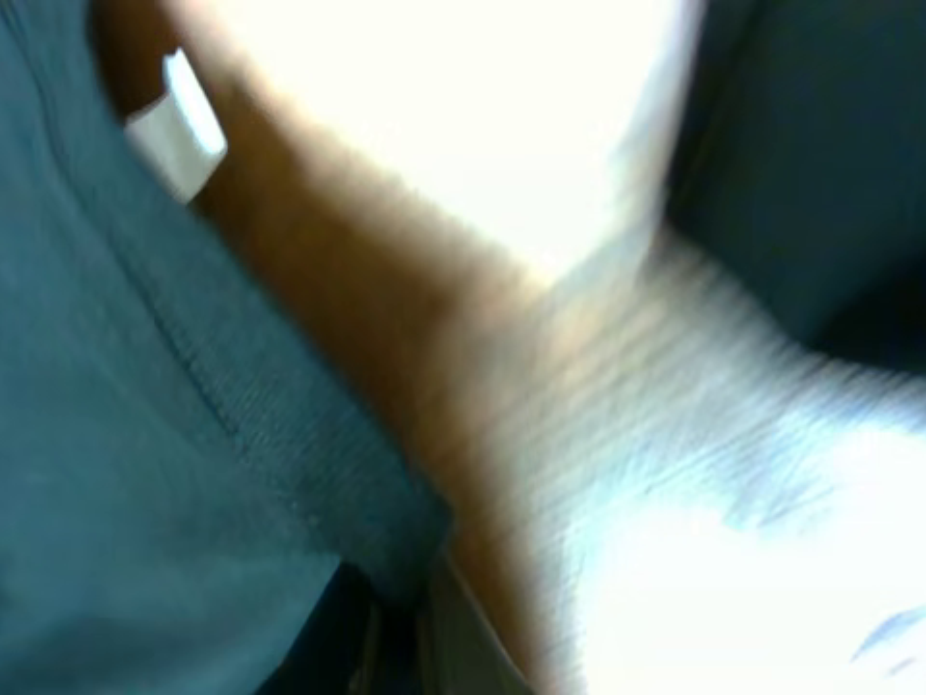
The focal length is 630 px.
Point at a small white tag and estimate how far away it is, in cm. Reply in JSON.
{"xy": [176, 136], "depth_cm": 13.3}
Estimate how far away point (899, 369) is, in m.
0.11
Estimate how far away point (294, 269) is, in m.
0.14
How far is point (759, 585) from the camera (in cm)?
13.1
